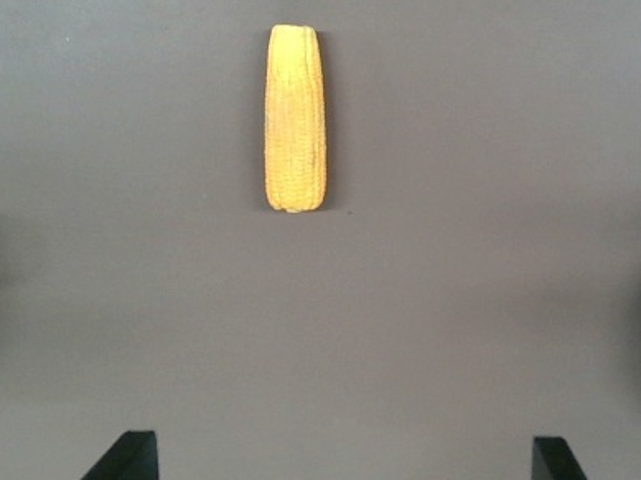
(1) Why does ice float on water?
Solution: Ice floats because it is less dense than liquid water.
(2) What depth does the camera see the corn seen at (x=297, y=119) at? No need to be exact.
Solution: Approximately 522 millimeters.
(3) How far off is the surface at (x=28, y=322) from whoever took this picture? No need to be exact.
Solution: Approximately 633 millimeters.
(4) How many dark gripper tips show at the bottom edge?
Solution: Two
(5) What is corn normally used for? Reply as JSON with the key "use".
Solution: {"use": "eating"}
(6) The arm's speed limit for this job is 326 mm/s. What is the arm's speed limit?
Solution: The arm's speed limit is 326 mm/s.
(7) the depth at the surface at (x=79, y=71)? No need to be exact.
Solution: Approximately 568 millimeters.
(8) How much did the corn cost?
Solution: I can't tell the corn's price from the photo.
